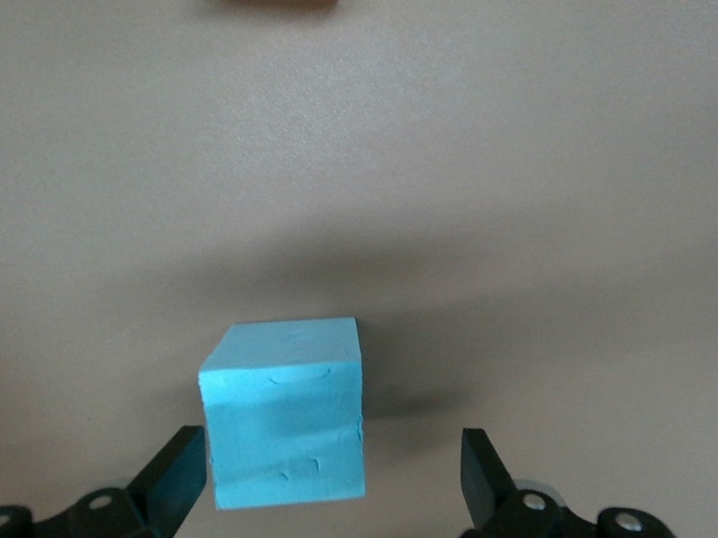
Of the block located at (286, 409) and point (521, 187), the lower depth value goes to the block located at (286, 409).
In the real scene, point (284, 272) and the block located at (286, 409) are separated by 0.073 m, point to point.
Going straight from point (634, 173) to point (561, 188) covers 0.038 m.
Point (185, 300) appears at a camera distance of 0.214 m.
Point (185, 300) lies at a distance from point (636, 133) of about 0.237 m.
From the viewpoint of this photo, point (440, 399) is 0.235 m away.
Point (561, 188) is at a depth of 0.215 m.
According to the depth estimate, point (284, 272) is 0.215 m from the camera.
